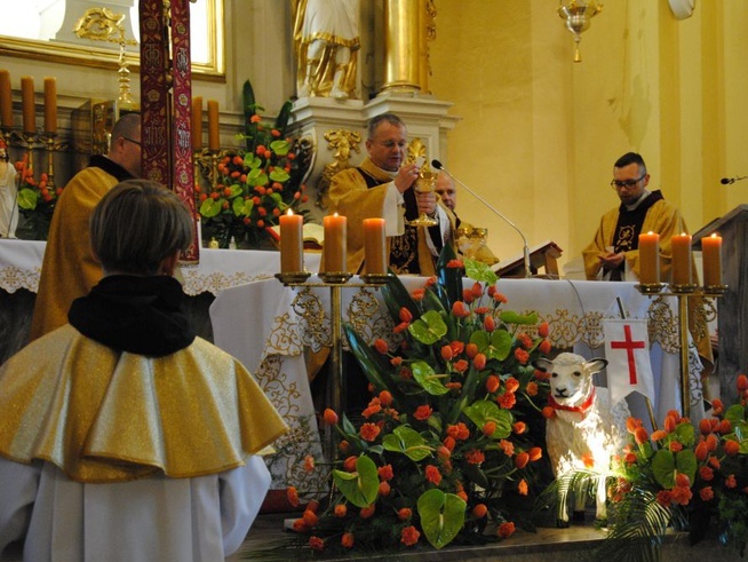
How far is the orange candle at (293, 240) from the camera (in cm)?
396.9
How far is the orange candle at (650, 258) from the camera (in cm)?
451.2
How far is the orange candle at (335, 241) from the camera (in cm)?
405.1
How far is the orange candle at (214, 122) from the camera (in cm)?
721.1
